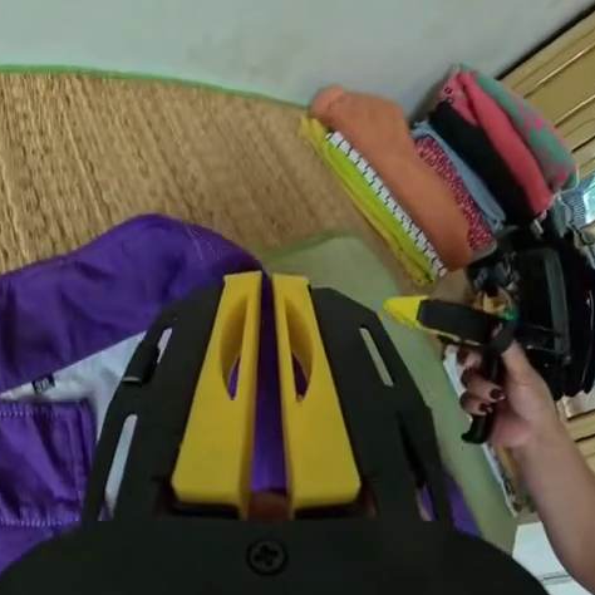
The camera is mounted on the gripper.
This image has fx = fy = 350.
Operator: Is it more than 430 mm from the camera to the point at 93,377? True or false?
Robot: false
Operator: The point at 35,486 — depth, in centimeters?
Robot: Looks like 15.9 cm.
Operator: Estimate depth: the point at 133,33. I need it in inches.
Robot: Somewhere near 11.7 in.
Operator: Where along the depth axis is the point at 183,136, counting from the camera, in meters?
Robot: Somewhere near 0.375 m.
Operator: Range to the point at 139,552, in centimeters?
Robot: Around 4.5 cm.
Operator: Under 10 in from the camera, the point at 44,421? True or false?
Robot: true
